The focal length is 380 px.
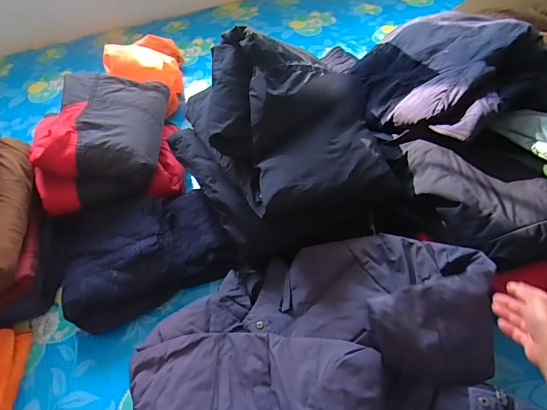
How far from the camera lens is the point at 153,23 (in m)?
1.566

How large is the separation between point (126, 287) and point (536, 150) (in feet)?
2.701

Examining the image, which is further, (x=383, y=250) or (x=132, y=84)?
(x=132, y=84)

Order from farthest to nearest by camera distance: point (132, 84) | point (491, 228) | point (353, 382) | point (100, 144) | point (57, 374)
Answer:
point (132, 84)
point (100, 144)
point (57, 374)
point (491, 228)
point (353, 382)

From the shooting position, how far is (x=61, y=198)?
832 mm

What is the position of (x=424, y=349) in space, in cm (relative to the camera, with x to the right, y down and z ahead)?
(22.8, 21.8, 56.8)

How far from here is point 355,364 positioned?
581mm

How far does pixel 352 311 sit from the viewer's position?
2.091ft

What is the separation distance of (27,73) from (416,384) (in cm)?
158.0

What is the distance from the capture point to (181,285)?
2.614 feet

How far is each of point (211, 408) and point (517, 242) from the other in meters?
0.582

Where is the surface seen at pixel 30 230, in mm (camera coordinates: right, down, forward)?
(-520, 56, 809)

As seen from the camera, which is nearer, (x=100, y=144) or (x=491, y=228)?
(x=491, y=228)

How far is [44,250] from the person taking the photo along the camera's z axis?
2.792 ft

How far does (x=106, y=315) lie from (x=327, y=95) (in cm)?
62.6

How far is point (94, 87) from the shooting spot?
3.010 ft

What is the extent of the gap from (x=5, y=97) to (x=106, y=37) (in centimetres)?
45.5

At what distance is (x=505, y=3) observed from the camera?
0.992 metres

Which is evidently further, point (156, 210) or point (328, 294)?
point (156, 210)

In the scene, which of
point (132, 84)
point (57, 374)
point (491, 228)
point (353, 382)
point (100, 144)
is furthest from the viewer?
point (132, 84)

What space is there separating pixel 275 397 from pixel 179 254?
0.351m

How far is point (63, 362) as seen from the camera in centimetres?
73.2

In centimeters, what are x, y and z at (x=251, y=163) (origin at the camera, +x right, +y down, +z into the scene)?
(-4.1, -7.9, 71.4)
